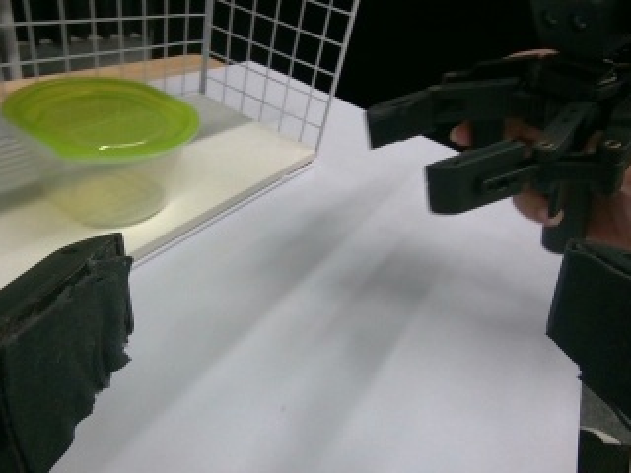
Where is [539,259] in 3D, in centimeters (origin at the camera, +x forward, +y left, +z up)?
(39.9, -20.5, -2.1)

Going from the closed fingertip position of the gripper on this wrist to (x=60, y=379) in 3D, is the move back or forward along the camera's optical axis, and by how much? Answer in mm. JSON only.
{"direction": "back", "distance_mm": 53}

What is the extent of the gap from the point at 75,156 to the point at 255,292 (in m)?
0.129

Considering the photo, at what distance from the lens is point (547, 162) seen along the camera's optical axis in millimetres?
180

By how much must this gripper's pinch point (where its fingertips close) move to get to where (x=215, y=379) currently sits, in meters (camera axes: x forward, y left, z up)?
(0.106, 0.057, -0.066)

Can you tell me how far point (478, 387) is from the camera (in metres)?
0.261

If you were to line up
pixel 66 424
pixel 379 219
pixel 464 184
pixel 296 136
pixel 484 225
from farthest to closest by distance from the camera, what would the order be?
pixel 296 136 > pixel 484 225 > pixel 379 219 > pixel 464 184 > pixel 66 424

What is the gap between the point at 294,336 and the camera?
0.256m

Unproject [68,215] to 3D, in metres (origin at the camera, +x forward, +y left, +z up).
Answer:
(0.265, 0.157, 0.013)

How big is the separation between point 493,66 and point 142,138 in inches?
8.28

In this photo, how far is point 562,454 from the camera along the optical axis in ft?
0.783

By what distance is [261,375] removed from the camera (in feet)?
0.750

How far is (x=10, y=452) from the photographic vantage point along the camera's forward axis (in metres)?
0.053

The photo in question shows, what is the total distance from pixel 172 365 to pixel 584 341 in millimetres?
193

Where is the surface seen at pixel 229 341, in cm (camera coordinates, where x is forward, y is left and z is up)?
(24.0, 4.9, -6.0)

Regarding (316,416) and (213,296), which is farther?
(213,296)

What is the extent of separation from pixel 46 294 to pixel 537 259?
0.416 meters

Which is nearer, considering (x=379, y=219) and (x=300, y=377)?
(x=300, y=377)

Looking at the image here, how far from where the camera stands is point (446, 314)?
0.306 m

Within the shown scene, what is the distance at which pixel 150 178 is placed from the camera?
25.4 cm

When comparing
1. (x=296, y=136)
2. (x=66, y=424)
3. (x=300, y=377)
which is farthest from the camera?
(x=296, y=136)

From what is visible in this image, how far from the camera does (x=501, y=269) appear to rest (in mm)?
369

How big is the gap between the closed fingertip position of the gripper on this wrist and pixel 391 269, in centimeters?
22.4

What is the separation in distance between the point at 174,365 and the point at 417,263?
8.02 inches

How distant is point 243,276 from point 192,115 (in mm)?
112

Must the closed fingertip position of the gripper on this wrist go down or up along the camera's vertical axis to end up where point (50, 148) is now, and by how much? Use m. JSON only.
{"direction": "up", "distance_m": 0.052}

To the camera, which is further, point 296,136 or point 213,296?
point 296,136
